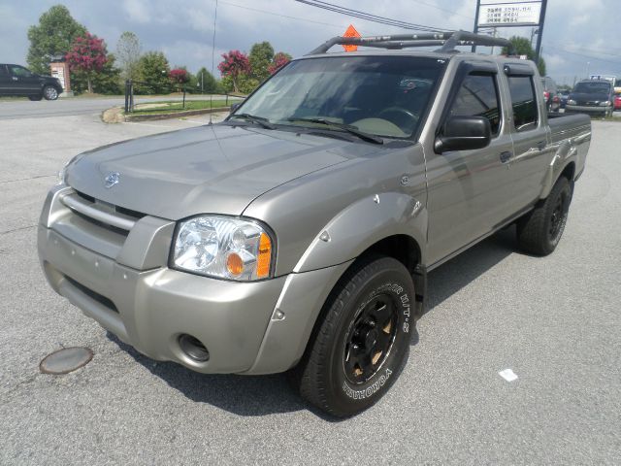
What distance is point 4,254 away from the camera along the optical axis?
462cm

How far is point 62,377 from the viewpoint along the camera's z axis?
285cm

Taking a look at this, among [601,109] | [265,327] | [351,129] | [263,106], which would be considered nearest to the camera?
[265,327]

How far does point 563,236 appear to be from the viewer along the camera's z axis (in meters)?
6.01

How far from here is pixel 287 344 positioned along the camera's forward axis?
2.18 m

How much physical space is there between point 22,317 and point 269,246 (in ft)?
7.68

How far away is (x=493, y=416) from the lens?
2.67m

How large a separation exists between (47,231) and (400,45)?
312 centimetres

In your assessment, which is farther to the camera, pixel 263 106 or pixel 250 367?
pixel 263 106

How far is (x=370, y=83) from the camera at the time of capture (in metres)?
3.39

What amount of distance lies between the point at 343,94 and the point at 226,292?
1909 mm

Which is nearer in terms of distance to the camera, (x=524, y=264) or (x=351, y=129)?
(x=351, y=129)

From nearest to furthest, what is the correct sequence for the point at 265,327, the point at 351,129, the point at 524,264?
the point at 265,327, the point at 351,129, the point at 524,264

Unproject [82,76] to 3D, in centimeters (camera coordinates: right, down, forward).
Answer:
(-1814, -1249, 4066)

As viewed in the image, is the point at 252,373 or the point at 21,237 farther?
the point at 21,237

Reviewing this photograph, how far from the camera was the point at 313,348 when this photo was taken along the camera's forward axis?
7.66 ft

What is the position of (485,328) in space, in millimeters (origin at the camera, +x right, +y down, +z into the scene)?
(1244, 679, 3621)

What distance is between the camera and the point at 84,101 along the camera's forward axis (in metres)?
26.6

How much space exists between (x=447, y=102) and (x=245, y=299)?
6.46 feet

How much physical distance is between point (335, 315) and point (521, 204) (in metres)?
2.79

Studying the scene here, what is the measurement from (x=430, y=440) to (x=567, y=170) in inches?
155

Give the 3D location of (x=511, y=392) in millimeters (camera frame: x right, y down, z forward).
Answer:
(1136, 900, 2877)

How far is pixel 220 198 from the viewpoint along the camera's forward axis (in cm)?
213
